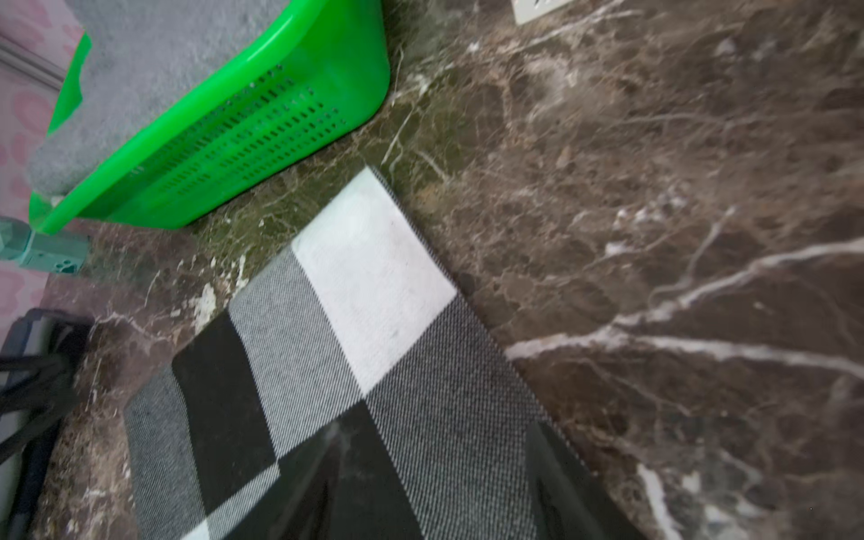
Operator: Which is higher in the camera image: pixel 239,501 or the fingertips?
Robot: the fingertips
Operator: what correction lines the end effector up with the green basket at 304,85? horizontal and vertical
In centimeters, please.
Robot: 8.0 left and 10.0 up
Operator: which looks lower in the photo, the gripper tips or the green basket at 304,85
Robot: the gripper tips
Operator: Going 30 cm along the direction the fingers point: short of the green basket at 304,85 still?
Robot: no
